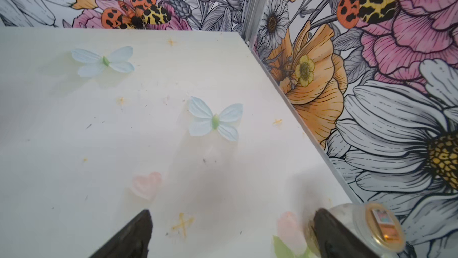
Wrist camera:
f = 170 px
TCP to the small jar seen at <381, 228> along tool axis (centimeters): 3.7
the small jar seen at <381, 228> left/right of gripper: right
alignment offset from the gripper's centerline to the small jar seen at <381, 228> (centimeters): right 13.6; down 6.7
